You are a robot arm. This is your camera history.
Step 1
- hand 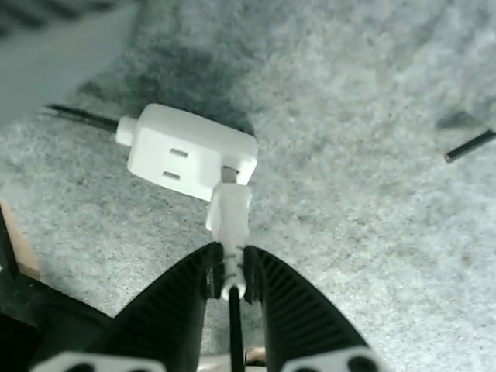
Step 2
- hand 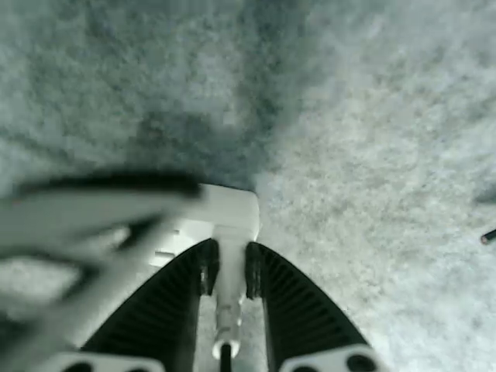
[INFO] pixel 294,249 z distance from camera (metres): 0.139
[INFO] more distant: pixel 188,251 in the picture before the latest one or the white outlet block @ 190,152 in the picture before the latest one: pixel 188,251 in the picture before the latest one
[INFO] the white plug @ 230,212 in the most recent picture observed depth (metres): 0.125
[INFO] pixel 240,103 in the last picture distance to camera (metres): 0.098
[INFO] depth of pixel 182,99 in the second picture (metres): 0.098
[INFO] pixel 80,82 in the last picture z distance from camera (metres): 0.096
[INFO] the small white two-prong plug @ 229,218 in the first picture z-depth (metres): 0.124
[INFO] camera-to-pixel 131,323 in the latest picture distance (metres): 0.085
